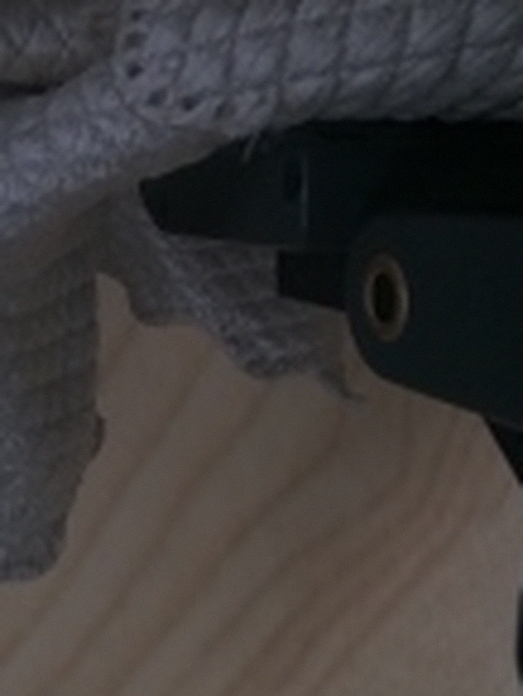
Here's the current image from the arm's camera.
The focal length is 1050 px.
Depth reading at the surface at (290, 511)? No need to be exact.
5 inches.
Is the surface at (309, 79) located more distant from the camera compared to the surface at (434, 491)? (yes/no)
No.
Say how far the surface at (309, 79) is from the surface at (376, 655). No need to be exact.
3 inches.
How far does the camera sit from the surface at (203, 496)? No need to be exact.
6 inches.
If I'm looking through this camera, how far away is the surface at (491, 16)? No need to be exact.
3 inches.
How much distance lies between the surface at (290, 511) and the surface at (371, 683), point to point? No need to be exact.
1 inch.
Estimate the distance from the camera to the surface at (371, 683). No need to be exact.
5 inches.
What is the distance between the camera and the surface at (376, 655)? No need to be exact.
5 inches.
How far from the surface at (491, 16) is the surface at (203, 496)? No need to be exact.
3 inches.
